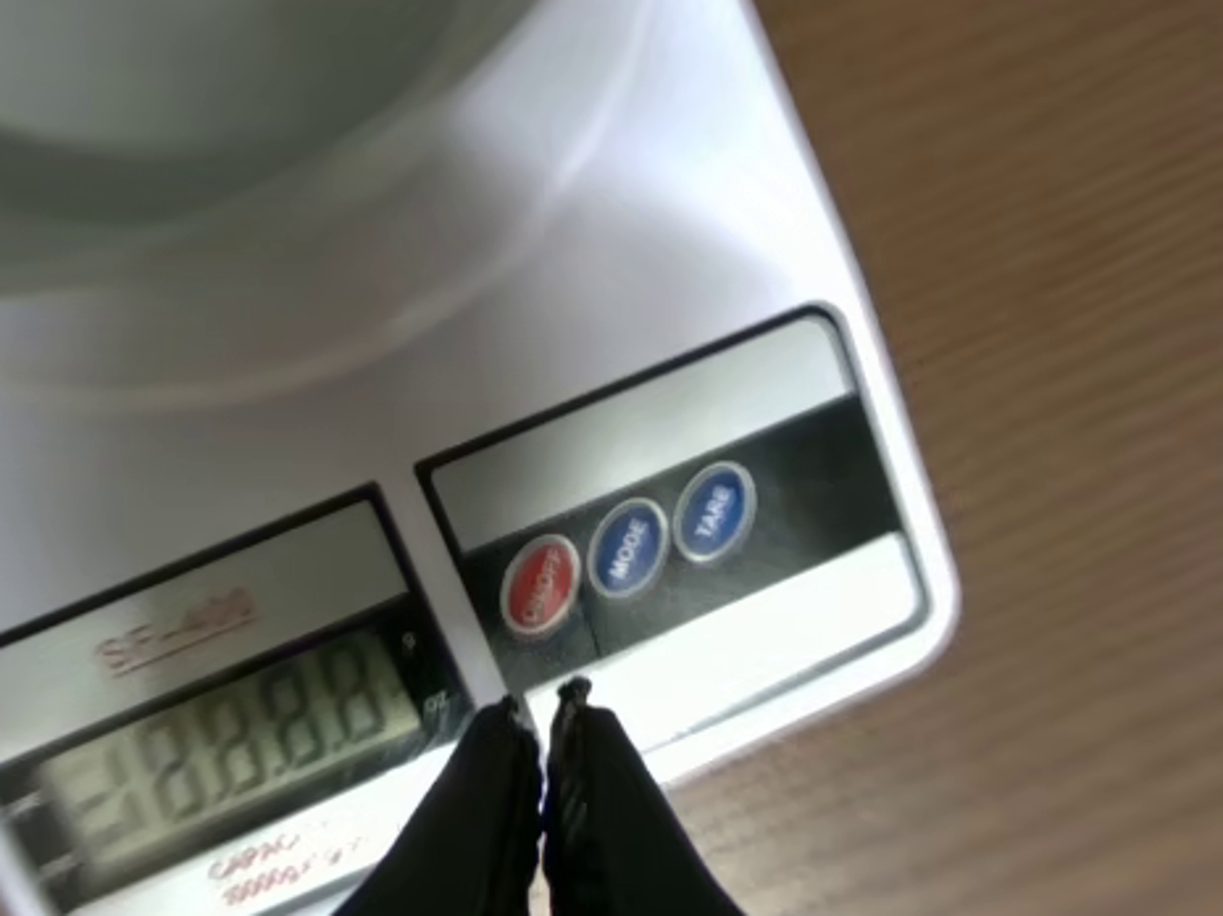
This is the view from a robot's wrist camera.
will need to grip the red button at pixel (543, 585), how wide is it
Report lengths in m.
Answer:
I'd estimate 0.011 m.
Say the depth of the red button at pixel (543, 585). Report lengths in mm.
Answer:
Looks like 128 mm.
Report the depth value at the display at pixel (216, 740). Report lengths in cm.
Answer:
Depth: 12.3 cm.
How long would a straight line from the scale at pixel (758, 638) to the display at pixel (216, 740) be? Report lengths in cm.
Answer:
I'd say 8.3 cm.
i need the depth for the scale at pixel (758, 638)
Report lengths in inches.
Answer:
Approximately 5.3 in.
